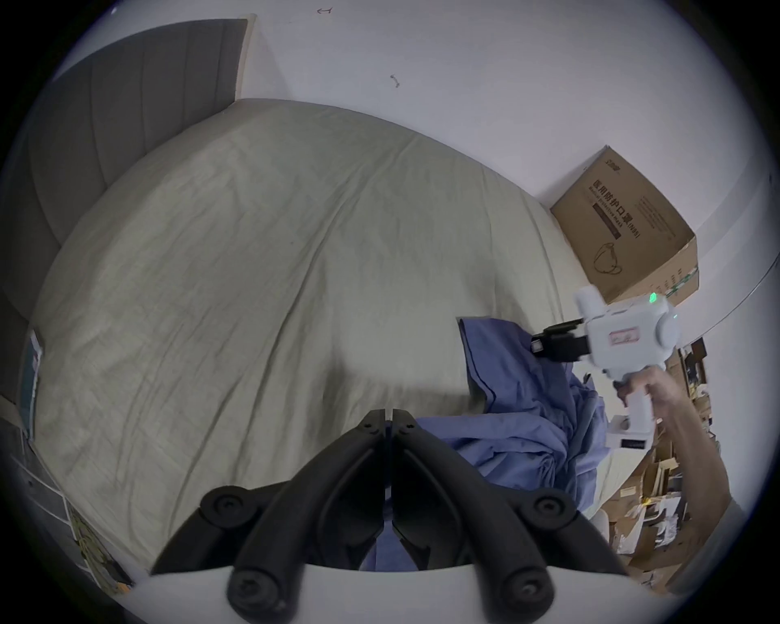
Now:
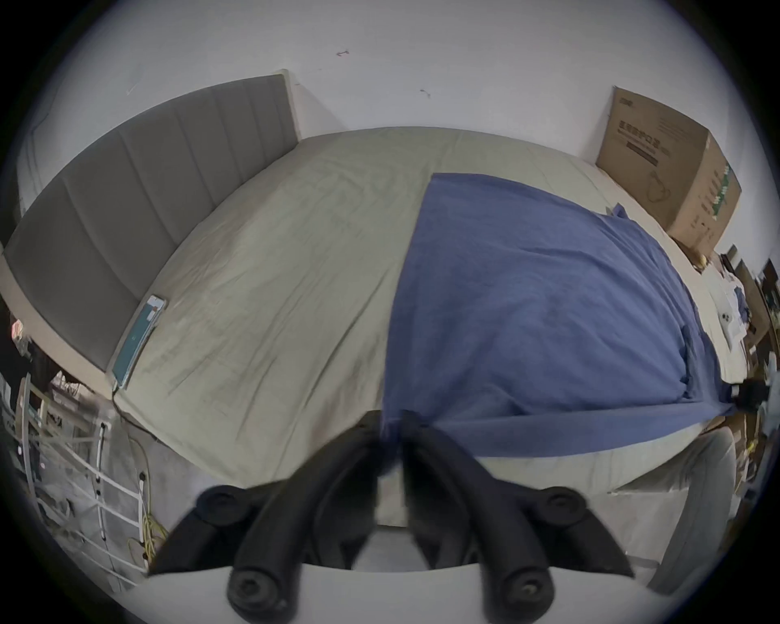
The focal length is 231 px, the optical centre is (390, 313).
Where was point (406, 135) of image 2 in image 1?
[348, 124]
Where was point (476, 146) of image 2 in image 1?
[423, 162]
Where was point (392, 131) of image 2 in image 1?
[337, 115]
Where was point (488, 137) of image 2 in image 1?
[444, 150]
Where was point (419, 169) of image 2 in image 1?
[332, 187]
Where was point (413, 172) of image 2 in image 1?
[321, 192]
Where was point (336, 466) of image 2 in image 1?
on the gripper
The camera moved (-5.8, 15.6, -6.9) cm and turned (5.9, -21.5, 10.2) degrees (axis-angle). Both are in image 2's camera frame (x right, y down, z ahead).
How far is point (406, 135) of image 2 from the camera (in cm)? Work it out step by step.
In image 1: (348, 124)
Lens distortion: too large to triangulate
Depth by eye ≈ 67.1 cm
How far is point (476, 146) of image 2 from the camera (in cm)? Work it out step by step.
In image 1: (423, 162)
Lens distortion: too large to triangulate
Depth by eye ≈ 57.8 cm
